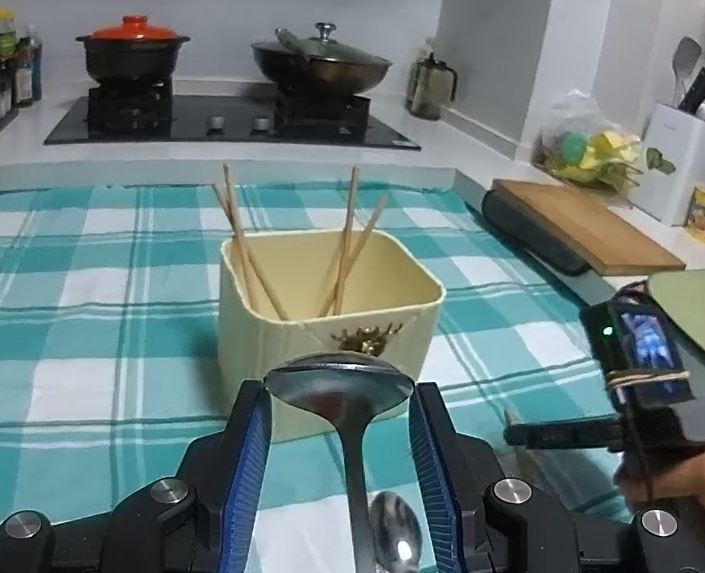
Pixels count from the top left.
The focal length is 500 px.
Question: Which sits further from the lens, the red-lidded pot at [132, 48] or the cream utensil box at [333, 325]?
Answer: red-lidded pot

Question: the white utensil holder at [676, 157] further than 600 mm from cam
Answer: Yes.

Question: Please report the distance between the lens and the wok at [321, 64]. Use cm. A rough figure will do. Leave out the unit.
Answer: 94

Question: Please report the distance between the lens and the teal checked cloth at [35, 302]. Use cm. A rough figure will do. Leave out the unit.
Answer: 48

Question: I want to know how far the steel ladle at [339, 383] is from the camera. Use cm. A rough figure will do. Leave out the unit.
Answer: 12

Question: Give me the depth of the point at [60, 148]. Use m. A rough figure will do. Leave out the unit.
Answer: 0.74

